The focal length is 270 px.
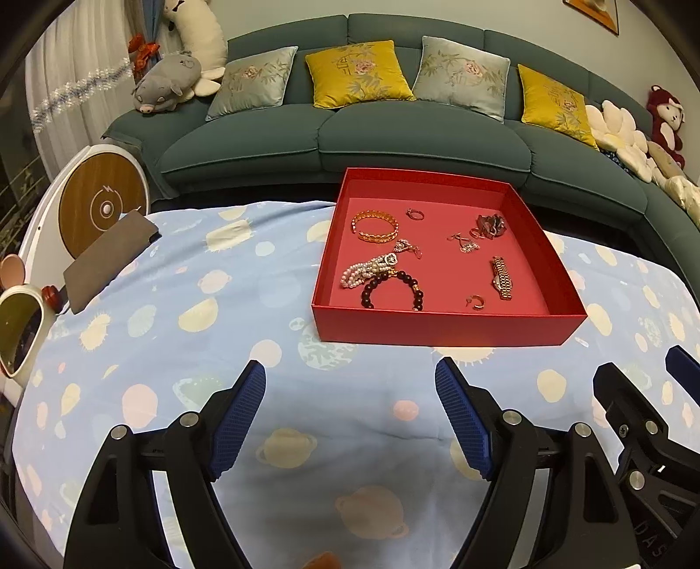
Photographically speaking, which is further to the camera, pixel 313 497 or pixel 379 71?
pixel 379 71

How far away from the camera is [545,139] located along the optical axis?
0.688m

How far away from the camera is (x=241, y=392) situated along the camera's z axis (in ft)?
0.293

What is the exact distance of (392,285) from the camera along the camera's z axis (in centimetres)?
26.6

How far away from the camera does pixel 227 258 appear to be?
30.3 centimetres

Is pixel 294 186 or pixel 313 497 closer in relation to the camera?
pixel 313 497

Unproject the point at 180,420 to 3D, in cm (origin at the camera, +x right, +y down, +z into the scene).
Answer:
(-5.3, 4.0, 6.6)

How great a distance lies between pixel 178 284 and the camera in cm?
28.0

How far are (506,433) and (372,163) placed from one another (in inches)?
32.76

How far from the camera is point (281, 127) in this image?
2.536 feet

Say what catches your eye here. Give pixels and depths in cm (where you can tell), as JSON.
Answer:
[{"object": "gold watch", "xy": [501, 278], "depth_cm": 25.6}, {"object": "red tray", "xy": [437, 326], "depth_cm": 19.6}, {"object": "hoop earring", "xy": [476, 301]}, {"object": "white-framed mirror", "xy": [17, 328]}, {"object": "gold bangle", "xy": [376, 225]}, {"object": "dark bead bracelet", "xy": [393, 288]}]

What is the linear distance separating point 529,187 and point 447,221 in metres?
0.676

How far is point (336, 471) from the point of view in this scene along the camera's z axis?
0.520 feet

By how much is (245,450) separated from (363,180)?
343 mm

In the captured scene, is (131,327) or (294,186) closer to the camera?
(131,327)

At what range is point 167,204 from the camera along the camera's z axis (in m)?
1.124

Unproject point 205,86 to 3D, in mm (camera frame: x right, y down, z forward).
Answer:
(-731, -1045, 910)

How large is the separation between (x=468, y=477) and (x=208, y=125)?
131.2 centimetres
